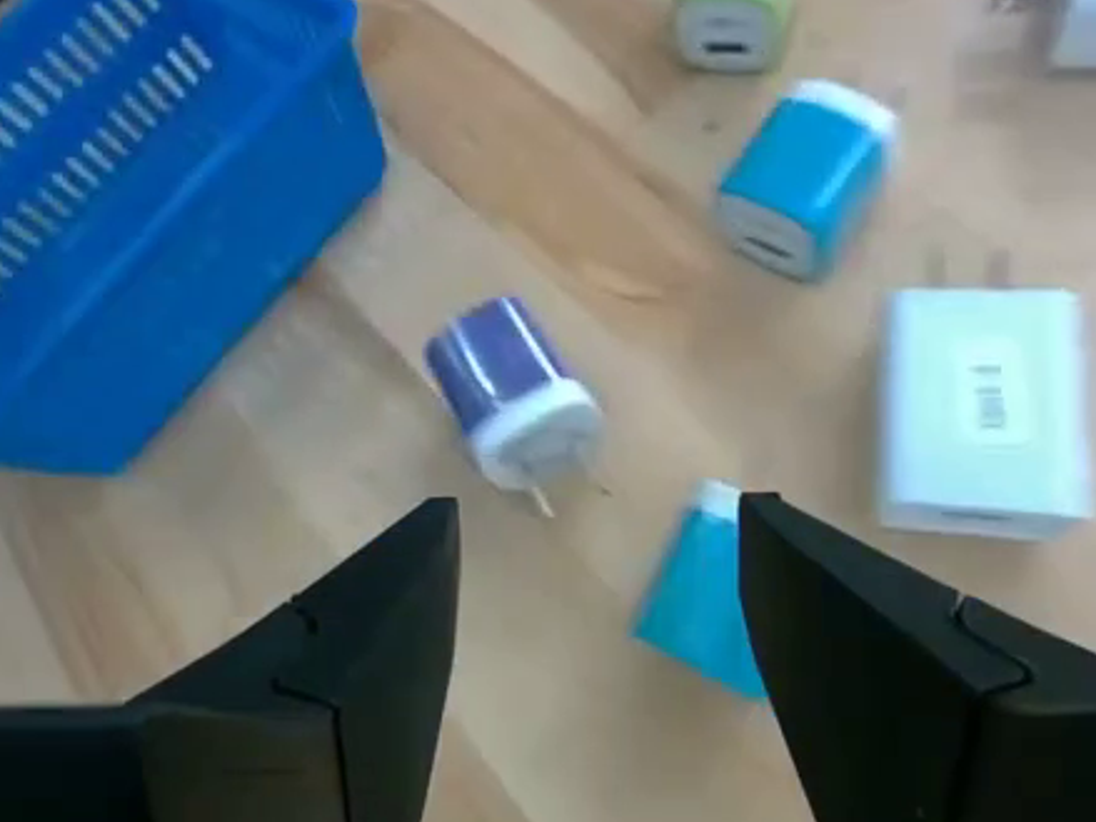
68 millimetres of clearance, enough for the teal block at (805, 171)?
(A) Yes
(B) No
A
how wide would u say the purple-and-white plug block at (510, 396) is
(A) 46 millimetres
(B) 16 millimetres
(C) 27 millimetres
C
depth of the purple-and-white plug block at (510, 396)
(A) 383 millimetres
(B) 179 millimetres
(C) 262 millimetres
B
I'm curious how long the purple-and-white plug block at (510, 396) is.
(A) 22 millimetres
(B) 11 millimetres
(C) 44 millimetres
C
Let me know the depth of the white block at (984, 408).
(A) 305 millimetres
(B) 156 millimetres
B
